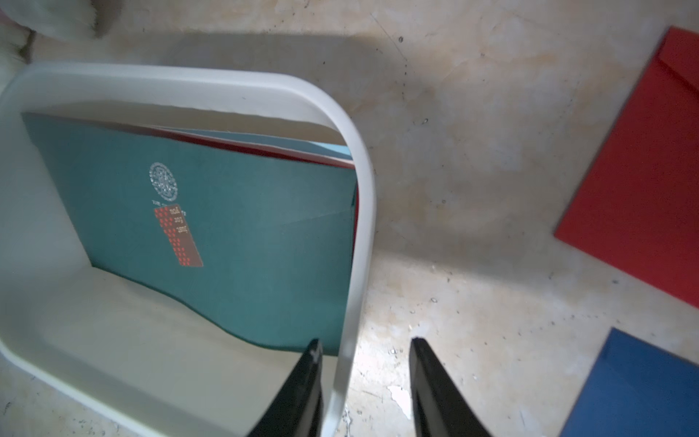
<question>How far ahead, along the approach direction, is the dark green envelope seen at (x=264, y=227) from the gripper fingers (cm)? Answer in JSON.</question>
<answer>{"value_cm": 4.8}</answer>
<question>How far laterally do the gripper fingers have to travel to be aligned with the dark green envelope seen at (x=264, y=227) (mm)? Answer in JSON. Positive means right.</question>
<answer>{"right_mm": -50}</answer>
